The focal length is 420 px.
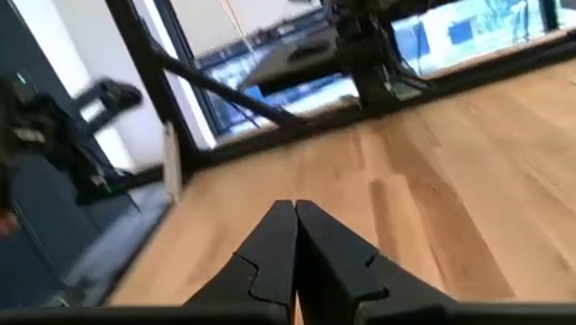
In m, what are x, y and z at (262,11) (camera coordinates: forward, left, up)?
(2.954, 0.183, 1.076)

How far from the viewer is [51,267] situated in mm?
2289

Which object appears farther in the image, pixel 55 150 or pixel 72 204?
pixel 72 204

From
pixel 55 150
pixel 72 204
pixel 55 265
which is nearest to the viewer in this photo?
pixel 55 150

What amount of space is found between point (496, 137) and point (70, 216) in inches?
101.47

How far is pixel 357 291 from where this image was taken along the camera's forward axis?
0.064 meters

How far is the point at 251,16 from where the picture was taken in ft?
9.715

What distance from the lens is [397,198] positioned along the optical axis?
47.9 cm

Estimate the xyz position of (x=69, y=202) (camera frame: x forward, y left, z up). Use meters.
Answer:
(2.530, 1.359, -0.246)

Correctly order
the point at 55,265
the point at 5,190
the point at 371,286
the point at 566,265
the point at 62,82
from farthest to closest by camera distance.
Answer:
the point at 62,82, the point at 55,265, the point at 5,190, the point at 566,265, the point at 371,286

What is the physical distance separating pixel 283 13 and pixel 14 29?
5.744 ft

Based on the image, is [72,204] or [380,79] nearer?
[380,79]

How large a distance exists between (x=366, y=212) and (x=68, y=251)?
8.074 feet

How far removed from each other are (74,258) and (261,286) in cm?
278.8

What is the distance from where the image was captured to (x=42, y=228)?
2298 mm

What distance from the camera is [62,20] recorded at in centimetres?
296.7

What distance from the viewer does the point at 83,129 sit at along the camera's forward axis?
82.6 cm

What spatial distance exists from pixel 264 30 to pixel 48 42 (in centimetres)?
152.7

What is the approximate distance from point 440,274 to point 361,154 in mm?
284

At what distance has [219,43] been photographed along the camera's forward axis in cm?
301.2

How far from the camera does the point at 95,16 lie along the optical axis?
2.975 metres

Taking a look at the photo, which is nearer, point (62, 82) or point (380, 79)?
point (380, 79)

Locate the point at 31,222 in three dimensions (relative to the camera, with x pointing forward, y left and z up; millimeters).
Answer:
(2238, 1419, -335)
